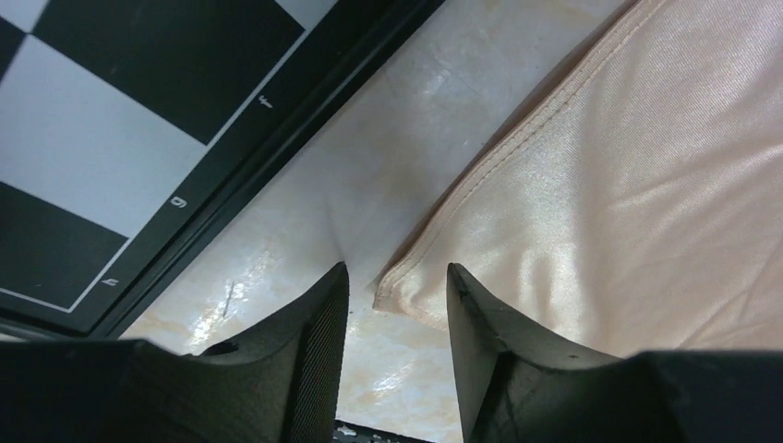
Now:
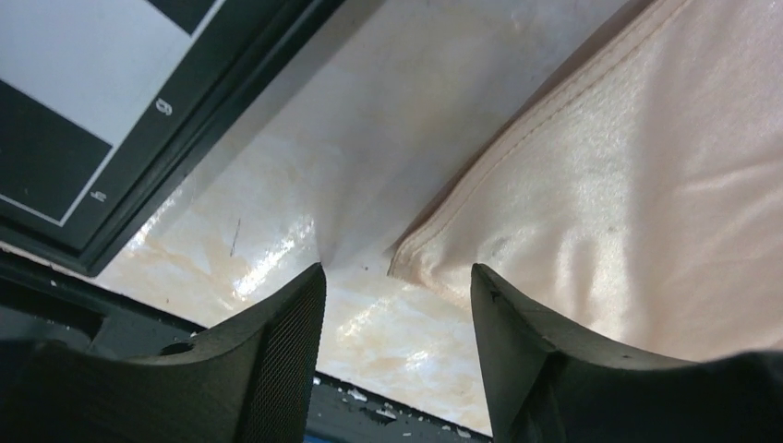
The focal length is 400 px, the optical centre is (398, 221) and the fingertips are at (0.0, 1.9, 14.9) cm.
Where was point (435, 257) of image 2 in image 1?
[414, 286]
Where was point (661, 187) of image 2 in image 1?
[596, 208]
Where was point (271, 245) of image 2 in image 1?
[262, 303]
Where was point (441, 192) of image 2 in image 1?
[415, 230]
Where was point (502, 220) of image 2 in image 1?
[470, 247]
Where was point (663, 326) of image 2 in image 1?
[611, 324]
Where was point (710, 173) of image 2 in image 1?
[633, 192]
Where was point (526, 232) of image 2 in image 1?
[491, 255]
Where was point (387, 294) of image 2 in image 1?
[371, 333]
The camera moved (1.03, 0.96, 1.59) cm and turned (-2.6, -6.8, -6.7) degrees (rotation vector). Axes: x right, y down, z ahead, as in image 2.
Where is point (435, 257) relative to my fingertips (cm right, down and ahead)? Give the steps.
In image 1: (414, 286)
Lens distortion: small
Without the rotation = (414, 286) rotated by (2.6, 6.8, 6.7) degrees = (455, 272)
Parallax in x = 455 - 435 = 20 px
Pixels from centre = 455 - 398 = 57 px
Depth = (focal length × move right - pixels from centre × move ahead) / parallax = (400 × 1.03 - 57 × 1.59) / 20 = (412 - 90.63) / 20 = 321.37 / 20 = 16.1 cm
Right of the camera = (x - centre x) × depth / focal length = (435 - 398) × 16.1 / 400 = 1.5 cm
Down from the camera = (y - centre y) × depth / focal length = (257 - 221) × 16.1 / 400 = 1.4 cm
From the fingertips = (right, down, depth) - fingertips = (1.5, 1.4, 16.1) - (0.0, 1.9, 14.9) = (1.5, -0.5, 1.2) cm
Between the fingers? maybe
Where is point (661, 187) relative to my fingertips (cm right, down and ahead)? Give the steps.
In image 1: (596, 208)
Lens distortion: small
Without the rotation = (596, 208) rotated by (2.6, 6.8, 6.7) degrees = (661, 216)
Parallax in y = 216 - 187 = 29 px
Pixels from centre = 216 - 221 = -5 px
Depth = (focal length × move down - pixels from centre × move ahead) / parallax = (400 × 0.96 - (-5) × 1.59) / 29 = (384 - (-7.95)) / 29 = 391.95 / 29 = 13.5 cm
Right of the camera = (x - centre x) × depth / focal length = (661 - 398) × 13.5 / 400 = 8.9 cm
Down from the camera = (y - centre y) × depth / focal length = (187 - 221) × 13.5 / 400 = -1.1 cm
From the fingertips = (right, down, depth) - fingertips = (8.9, -1.1, 13.5) - (0.0, 1.9, 14.9) = (8.9, -3.0, -1.4) cm
Between the fingers? no
